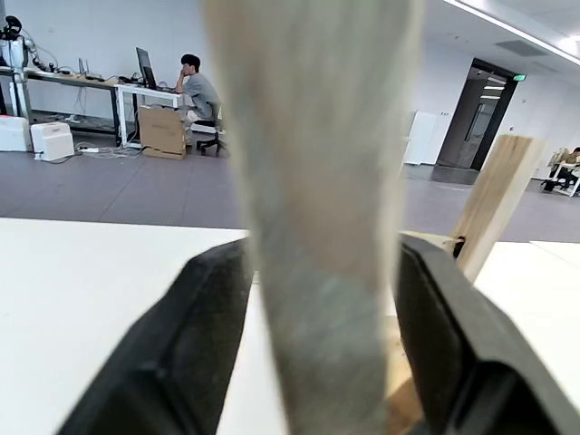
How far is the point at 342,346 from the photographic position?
0.247 ft

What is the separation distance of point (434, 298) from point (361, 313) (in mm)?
20

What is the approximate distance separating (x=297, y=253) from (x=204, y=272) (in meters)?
0.024

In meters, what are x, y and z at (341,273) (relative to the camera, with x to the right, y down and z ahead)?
(0.010, 0.011, 0.071)

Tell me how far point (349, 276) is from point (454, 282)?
2.4 centimetres

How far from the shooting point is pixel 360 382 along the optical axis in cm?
7.8

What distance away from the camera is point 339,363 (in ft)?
0.251

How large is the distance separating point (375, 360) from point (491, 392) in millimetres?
31

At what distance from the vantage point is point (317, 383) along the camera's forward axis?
0.256 feet

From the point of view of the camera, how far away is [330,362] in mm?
76

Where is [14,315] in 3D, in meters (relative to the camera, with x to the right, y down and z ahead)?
(-0.278, 0.081, 0.261)

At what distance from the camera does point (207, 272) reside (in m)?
0.068

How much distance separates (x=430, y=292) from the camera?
62 millimetres

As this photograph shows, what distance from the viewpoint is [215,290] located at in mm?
67

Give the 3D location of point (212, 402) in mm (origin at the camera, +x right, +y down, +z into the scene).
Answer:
(-21, 41, 66)

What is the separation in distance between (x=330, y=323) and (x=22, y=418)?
0.260m

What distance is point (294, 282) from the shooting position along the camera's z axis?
0.073 m

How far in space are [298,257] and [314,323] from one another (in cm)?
1.9
